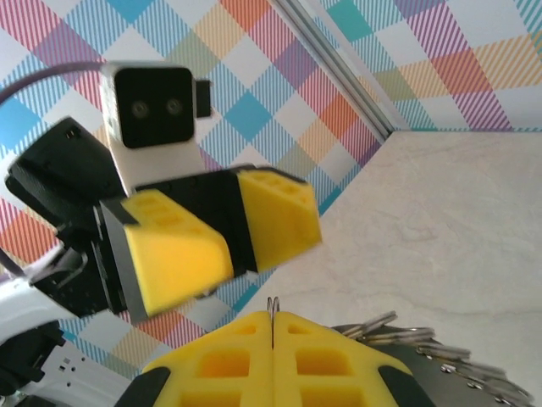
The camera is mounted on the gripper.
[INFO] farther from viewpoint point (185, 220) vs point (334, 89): Point (334, 89).
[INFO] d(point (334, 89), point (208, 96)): 72.7 cm.
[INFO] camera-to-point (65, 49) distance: 65.2 cm.
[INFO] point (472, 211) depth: 53.0 cm.
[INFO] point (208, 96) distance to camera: 19.7 cm.
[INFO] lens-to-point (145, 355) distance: 83.3 cm.
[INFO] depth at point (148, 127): 17.7 cm.
